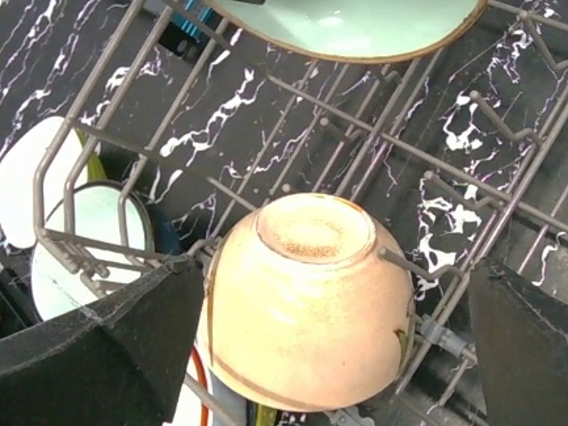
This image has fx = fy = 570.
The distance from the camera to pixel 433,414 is 34.9 cm.
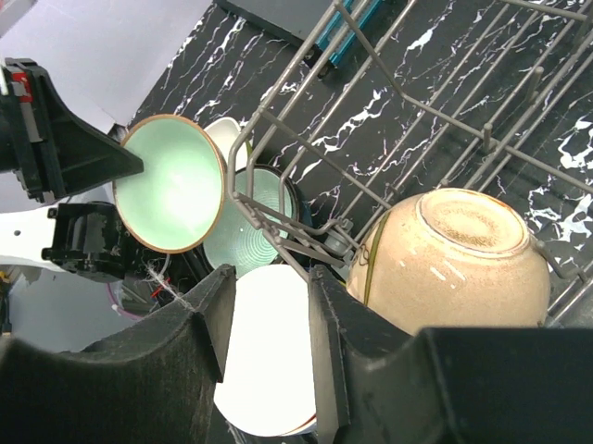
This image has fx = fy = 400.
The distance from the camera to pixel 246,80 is 54.9 cm.
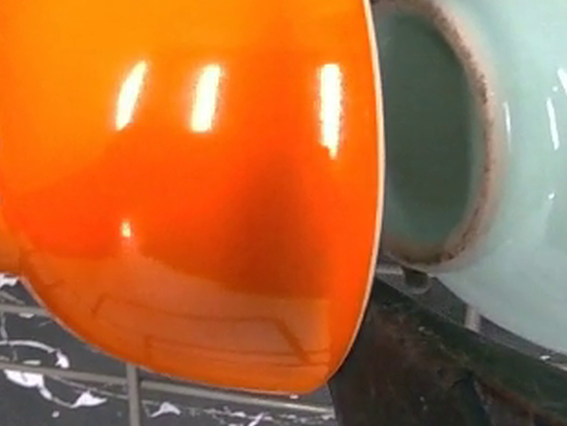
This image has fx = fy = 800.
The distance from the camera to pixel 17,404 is 33.6 cm.
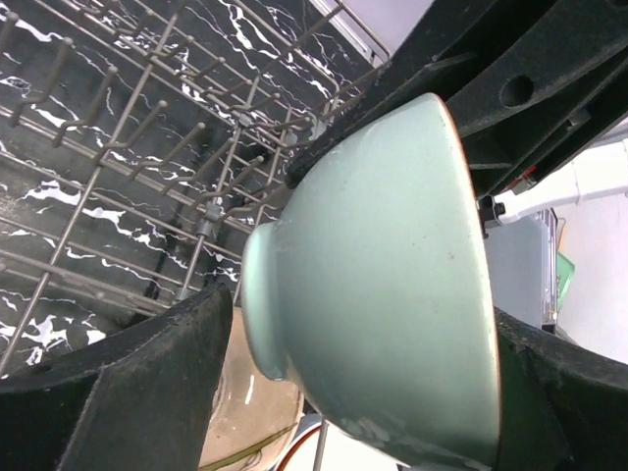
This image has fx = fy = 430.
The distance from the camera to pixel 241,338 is 25.0 cm.
